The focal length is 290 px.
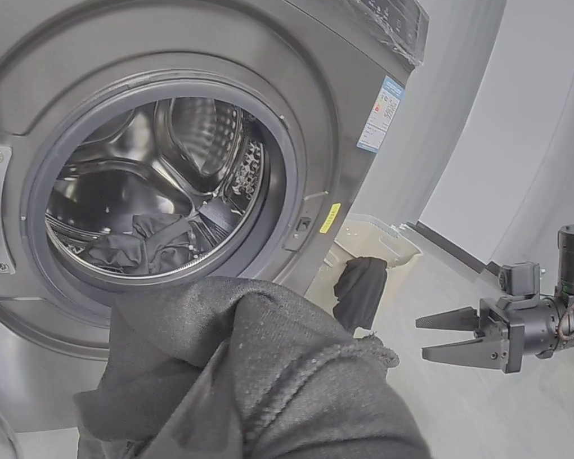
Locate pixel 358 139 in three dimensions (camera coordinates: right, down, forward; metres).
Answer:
(0.105, -0.127, 0.403)

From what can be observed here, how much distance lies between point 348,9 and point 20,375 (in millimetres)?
602

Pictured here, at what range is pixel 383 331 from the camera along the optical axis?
109.3 centimetres

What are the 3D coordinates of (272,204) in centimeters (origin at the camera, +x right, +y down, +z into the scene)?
(-2.0, -3.5, 41.8)

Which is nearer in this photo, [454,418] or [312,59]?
[312,59]

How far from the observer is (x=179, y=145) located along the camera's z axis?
554 mm

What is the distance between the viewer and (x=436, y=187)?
7.885 feet

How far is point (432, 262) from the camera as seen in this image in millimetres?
2003

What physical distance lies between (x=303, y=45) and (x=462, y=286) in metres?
2.041

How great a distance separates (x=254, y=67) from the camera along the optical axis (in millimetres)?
258

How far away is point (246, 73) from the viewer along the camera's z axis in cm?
25.7

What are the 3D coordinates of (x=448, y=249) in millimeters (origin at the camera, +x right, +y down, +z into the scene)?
(1402, 202, 2424)

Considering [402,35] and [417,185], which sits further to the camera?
[417,185]

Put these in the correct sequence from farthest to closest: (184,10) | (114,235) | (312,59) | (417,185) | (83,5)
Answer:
(417,185) → (114,235) → (312,59) → (184,10) → (83,5)

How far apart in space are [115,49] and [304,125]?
0.228 metres

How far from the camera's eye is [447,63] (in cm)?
153.0

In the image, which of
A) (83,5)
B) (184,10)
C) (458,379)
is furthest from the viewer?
(458,379)

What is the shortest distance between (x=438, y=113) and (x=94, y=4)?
2.105 meters

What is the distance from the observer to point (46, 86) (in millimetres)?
158

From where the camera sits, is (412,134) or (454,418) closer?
(454,418)

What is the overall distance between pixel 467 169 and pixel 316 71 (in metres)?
2.423

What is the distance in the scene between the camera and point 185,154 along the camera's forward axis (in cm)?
57.7

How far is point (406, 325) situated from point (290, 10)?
124.9 centimetres
